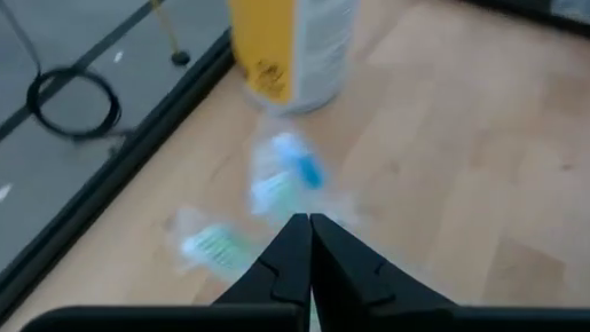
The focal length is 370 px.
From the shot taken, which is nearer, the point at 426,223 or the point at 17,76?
the point at 426,223

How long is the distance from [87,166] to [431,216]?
1314mm

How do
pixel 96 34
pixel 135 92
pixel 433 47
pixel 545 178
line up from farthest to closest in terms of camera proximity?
pixel 96 34 > pixel 135 92 > pixel 433 47 > pixel 545 178

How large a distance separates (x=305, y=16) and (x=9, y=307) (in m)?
0.306

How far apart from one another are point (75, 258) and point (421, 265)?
0.275 meters

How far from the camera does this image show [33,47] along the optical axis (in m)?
1.603

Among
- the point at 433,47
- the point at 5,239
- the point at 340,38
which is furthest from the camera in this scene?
the point at 5,239

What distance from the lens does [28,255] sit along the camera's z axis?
0.268 metres

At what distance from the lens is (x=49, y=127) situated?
1367 millimetres

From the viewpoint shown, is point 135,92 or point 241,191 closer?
point 241,191

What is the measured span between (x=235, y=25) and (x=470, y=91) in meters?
0.247

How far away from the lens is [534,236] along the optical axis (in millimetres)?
310

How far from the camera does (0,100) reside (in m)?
1.442

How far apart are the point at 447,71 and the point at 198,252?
313 millimetres

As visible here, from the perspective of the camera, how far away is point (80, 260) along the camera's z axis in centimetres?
28.8

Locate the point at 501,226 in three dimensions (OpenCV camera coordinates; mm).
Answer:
(168, 49, 313)

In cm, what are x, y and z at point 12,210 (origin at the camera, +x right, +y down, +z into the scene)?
(-97.3, 15.2, 120.9)

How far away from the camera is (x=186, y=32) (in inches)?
65.97

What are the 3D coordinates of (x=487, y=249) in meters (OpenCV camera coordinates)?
(0.152, 0.066, 0.303)

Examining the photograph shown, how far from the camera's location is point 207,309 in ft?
0.118

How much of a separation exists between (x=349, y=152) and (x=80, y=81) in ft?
4.961

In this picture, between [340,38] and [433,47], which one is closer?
[340,38]

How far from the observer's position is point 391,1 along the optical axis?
1.513 ft
